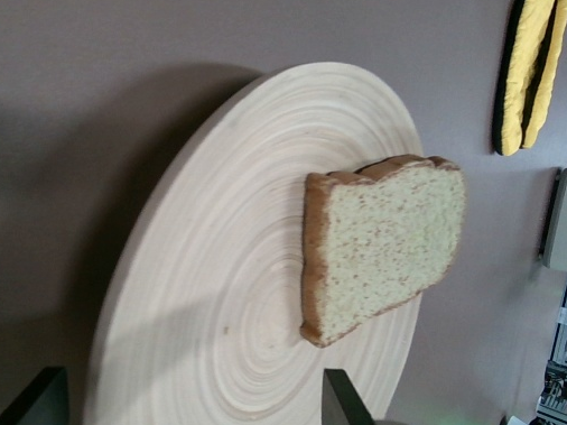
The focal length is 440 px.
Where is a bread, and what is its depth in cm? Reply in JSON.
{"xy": [381, 243], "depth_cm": 29.0}
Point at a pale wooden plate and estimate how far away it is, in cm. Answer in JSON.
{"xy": [219, 294], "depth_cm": 22.8}
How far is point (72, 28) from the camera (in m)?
0.166
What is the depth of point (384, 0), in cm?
32.7
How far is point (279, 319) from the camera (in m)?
0.279
